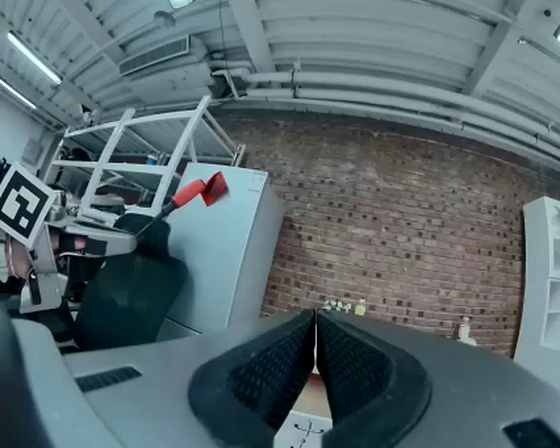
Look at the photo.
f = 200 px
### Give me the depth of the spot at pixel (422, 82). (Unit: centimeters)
129.4 cm

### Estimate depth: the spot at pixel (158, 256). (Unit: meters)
0.892 m

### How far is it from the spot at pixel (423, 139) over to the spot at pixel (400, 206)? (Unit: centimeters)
72.6 cm

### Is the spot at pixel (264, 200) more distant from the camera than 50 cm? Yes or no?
Yes

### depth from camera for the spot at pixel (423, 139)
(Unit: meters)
1.403 m

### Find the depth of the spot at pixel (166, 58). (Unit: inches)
59.1 in

